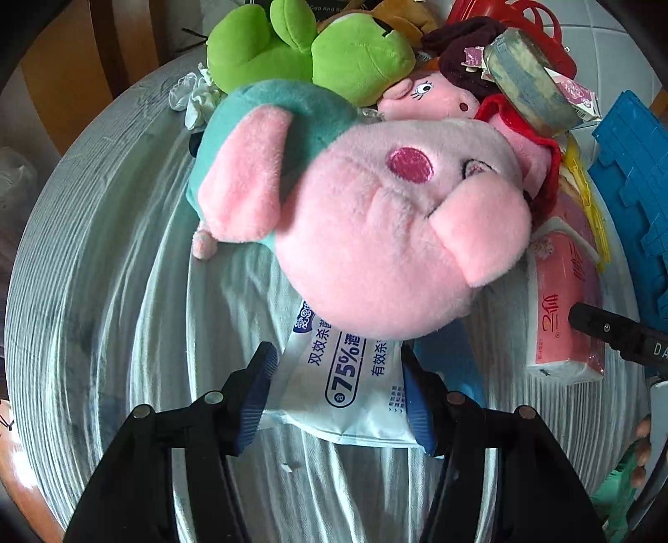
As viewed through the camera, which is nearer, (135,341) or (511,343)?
(135,341)

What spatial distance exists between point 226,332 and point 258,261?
0.153 ft

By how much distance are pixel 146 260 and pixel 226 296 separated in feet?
0.224

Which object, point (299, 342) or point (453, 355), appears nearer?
point (299, 342)

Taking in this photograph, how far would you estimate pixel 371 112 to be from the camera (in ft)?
0.729

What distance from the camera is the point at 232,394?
3.04 inches

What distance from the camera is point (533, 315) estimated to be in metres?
0.165

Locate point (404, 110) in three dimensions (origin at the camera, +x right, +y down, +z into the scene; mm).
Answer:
(65, -154, 187)

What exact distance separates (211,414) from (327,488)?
9.4 cm

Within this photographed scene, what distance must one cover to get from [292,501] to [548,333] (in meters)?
0.207

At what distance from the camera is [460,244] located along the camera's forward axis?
0.066 m

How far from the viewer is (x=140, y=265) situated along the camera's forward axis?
0.139m

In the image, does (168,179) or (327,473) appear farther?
(168,179)

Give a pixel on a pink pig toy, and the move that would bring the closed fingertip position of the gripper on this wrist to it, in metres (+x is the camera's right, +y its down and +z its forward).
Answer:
(376, 234), offset (0.012, -0.047, -0.063)

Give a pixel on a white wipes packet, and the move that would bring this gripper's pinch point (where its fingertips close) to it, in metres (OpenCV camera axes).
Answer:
(347,376), offset (0.007, 0.006, -0.026)

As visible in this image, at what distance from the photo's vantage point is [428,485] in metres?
0.116

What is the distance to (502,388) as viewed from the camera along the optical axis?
0.480 feet

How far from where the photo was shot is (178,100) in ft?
0.629

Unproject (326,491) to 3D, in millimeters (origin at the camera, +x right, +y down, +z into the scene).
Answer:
(-4, 118, 110)
